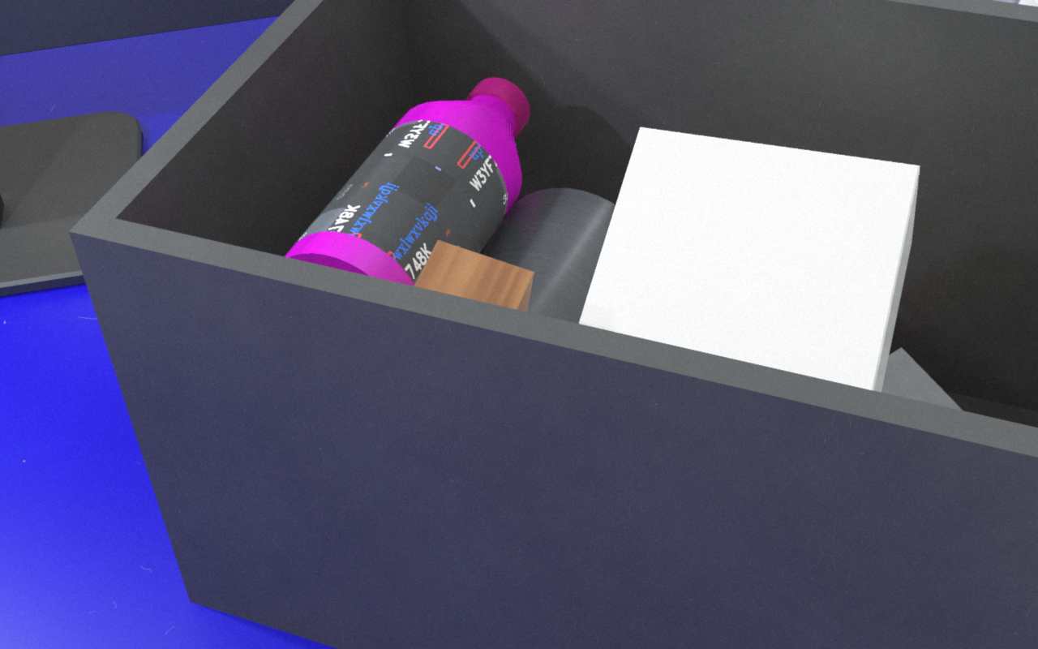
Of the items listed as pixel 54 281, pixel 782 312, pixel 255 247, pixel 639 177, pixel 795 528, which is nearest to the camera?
pixel 795 528

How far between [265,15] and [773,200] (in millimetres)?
396

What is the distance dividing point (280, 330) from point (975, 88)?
1.055 ft

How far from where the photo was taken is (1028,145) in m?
0.68

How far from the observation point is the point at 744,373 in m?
0.50

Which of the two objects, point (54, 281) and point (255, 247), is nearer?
point (255, 247)

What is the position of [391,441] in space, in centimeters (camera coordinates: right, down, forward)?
(-4.8, 4.4, 58.3)

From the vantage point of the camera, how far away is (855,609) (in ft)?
1.77

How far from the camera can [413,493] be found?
1.965 ft

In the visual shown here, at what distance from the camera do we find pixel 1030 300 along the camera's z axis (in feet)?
2.41

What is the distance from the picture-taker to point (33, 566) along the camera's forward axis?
74.6cm

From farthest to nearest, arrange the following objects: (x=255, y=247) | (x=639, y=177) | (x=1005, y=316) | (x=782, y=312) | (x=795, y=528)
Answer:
1. (x=1005, y=316)
2. (x=255, y=247)
3. (x=639, y=177)
4. (x=782, y=312)
5. (x=795, y=528)

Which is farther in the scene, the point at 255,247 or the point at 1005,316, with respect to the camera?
the point at 1005,316

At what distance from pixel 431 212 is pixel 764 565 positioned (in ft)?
0.67

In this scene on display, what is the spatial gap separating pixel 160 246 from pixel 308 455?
0.337ft

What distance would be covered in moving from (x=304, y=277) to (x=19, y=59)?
2.099ft

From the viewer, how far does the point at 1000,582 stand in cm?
50.4

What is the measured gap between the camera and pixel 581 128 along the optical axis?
77.3 cm

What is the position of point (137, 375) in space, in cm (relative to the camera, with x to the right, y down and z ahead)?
(-15.3, 2.0, 62.1)

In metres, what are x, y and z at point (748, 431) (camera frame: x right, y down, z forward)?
(0.075, 0.035, 0.504)

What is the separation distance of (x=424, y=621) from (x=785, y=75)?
29.3 centimetres

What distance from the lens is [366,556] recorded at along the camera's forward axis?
2.101ft

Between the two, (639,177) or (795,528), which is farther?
(639,177)
